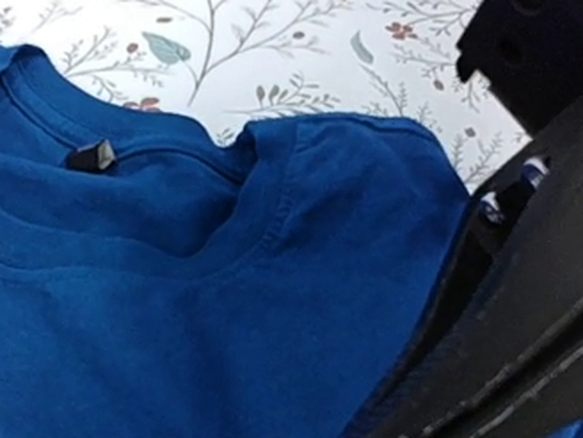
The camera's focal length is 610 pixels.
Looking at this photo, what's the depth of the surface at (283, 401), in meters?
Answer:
roughly 0.167 meters
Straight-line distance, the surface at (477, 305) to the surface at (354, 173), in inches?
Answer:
roughly 5.1 inches
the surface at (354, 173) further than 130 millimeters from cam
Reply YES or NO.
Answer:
YES
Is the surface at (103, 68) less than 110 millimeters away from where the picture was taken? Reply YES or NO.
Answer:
NO
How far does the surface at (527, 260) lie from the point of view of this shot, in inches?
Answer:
roughly 3.1 inches
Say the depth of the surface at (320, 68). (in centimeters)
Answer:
roughly 29.6 centimeters
